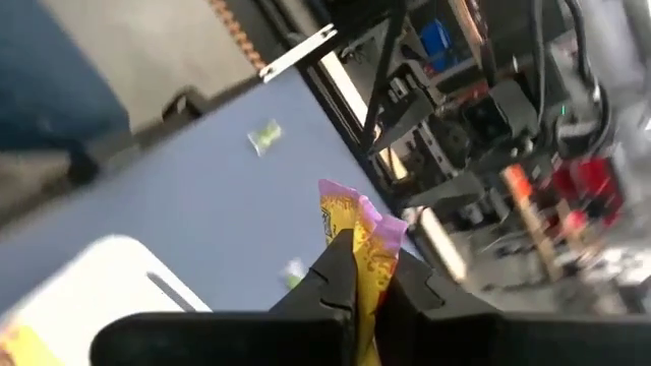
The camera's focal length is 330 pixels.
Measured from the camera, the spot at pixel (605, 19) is 147.5 in away.
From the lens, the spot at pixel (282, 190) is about 19.5 in away.
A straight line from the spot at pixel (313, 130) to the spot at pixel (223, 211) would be 10.4 in long.
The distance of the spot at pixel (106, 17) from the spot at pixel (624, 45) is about 201.0 in.
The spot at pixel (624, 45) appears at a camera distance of 150.3 in.
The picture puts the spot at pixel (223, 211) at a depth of 15.9 in.
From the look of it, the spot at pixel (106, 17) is 43.7 in from the camera.
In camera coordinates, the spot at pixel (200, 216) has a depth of 15.0 in.
